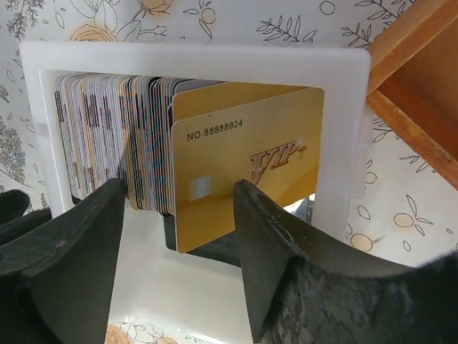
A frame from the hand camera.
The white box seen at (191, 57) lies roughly 5.4 centimetres from the fingertips.
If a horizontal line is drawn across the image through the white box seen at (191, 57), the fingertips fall below it.
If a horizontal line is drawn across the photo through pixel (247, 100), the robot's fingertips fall below it.
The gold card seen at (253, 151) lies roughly 3.2 centimetres from the fingertips.
